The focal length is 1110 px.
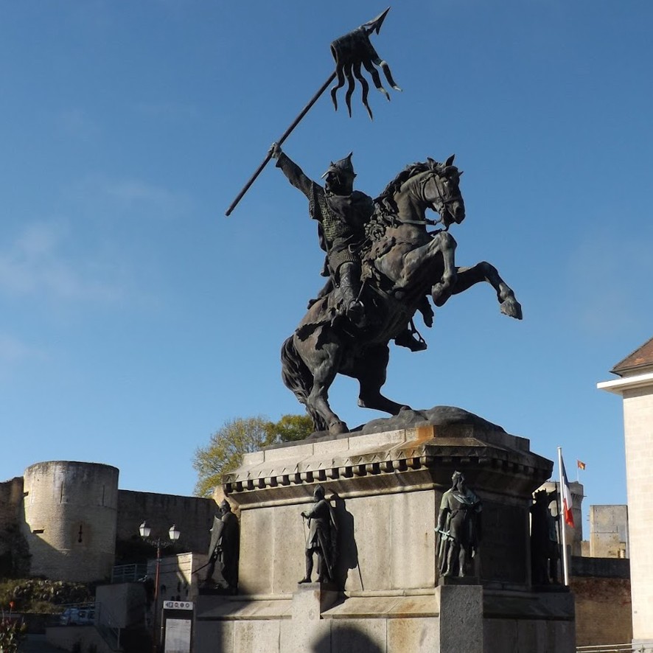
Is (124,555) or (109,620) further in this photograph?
(124,555)

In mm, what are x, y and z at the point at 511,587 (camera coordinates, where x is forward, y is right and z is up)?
(9914, 1651, -2328)

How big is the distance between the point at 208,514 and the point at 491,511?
5620 cm

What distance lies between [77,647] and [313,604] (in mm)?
32763

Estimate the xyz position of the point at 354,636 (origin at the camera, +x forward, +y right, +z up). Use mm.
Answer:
(9602, 238, -2674)

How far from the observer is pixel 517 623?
9.54 metres

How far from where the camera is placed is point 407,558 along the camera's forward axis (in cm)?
960

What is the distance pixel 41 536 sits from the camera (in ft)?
199

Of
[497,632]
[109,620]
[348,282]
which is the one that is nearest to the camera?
[497,632]

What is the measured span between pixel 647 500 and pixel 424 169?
86.1ft

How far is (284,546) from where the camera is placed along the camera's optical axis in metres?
10.8

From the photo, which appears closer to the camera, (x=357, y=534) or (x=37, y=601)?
(x=357, y=534)

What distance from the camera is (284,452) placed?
11258mm

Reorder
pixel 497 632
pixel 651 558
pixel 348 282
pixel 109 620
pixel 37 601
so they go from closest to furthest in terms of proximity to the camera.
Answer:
1. pixel 497 632
2. pixel 348 282
3. pixel 651 558
4. pixel 109 620
5. pixel 37 601

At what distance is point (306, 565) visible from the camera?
10281mm

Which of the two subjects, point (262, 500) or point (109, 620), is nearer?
point (262, 500)

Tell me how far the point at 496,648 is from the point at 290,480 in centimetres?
261

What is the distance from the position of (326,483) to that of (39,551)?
5367 cm

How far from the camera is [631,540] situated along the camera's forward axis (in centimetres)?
3462

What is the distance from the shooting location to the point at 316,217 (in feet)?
39.2

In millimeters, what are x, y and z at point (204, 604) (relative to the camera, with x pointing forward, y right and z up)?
(11266, -1235, -2817)

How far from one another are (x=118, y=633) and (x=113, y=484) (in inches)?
883

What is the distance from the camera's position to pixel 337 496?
34.0 ft
